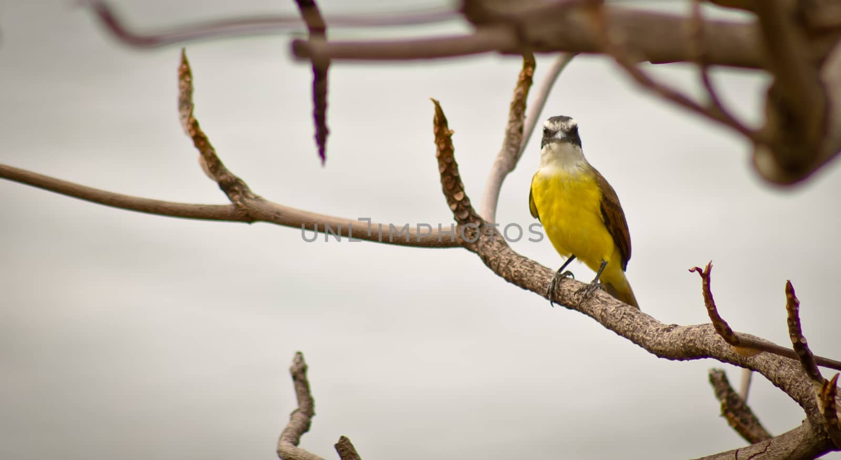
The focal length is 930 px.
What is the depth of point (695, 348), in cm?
64.6
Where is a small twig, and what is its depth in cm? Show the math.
Pixel: (509, 140)
Opposite edges: (487, 221), (532, 54)
Apparent span = √((532 − 487)² + (221 − 54)²) = 173 px
Physical span ≈ 15.8 cm
Distance from the camera = focal length × physical span / apparent span = 930 × 15.8 / 173 = 84.9 cm
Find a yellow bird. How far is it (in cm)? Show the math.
Pixel: (580, 211)
Opposite edges: (545, 123), (629, 304)
Apparent span = √((629 − 545)² + (304 − 123)²) = 200 px
Physical span ≈ 20.2 cm
Distance from the camera = focal length × physical span / apparent span = 930 × 20.2 / 200 = 93.9 cm
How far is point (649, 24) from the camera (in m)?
0.385
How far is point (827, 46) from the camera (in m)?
0.385
